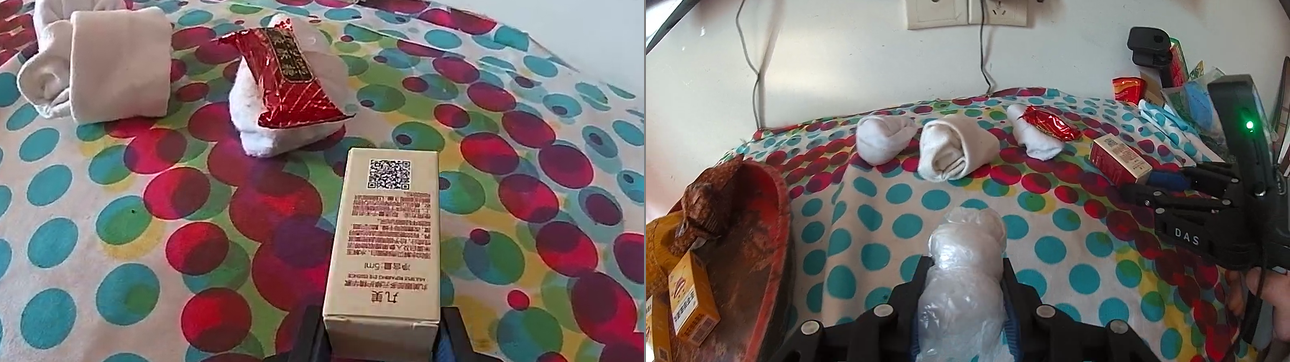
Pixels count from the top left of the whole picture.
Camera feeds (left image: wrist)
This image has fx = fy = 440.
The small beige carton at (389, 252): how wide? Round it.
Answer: 1 inch
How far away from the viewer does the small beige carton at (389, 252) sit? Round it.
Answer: 5 inches
